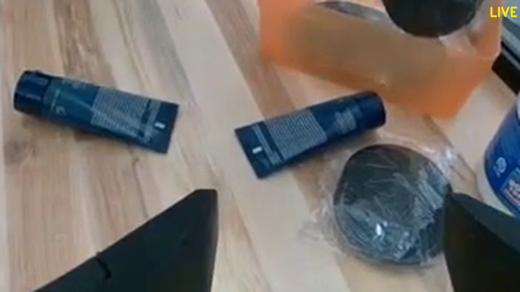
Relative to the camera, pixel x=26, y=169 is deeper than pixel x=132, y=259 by 267mm.
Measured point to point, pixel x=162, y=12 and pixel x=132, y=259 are 432mm apart.
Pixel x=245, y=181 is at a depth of 358mm.
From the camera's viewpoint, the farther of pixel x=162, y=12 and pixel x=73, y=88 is pixel x=162, y=12.
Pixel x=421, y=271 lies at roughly 326mm from the camera.
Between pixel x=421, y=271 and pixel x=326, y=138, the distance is 106mm.
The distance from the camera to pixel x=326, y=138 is 371mm.
